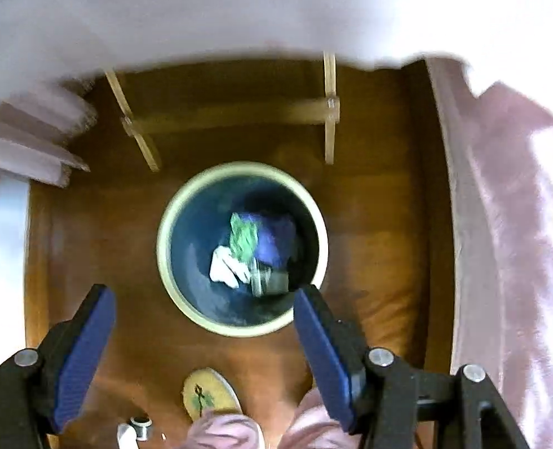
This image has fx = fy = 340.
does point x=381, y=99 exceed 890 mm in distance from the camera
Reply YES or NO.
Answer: NO.
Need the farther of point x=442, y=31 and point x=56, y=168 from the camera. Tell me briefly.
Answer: Between point x=442, y=31 and point x=56, y=168, the more distant from the lens is point x=56, y=168.
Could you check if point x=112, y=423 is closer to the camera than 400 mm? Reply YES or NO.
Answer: NO.
